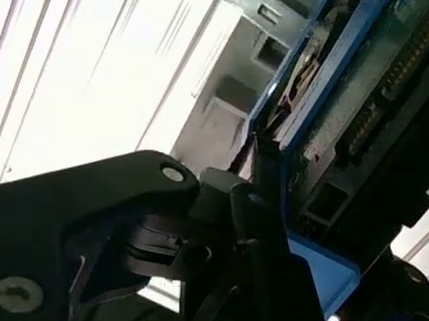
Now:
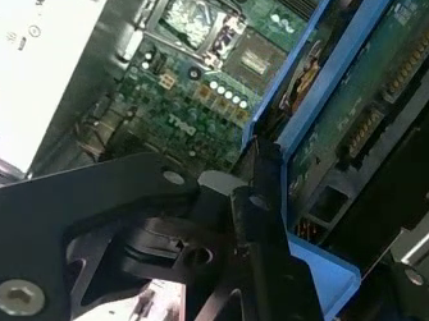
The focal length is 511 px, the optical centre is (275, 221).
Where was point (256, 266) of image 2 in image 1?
on the gripper
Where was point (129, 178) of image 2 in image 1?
on the gripper
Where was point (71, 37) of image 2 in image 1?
out of view
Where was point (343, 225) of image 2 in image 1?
moved
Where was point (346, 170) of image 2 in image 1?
moved
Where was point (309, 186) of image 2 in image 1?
moved
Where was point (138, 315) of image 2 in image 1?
hidden
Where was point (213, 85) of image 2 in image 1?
out of view
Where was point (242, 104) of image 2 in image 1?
out of view
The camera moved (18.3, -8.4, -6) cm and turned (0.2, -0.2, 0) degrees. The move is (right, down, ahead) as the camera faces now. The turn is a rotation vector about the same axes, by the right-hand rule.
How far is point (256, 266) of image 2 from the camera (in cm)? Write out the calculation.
Match in image 1: it moves with the camera, so can't triangulate
Estimated depth ≈ 8.9 cm
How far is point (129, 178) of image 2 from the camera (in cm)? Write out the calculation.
Match in image 1: it moves with the camera, so can't triangulate
Estimated depth ≈ 10.1 cm
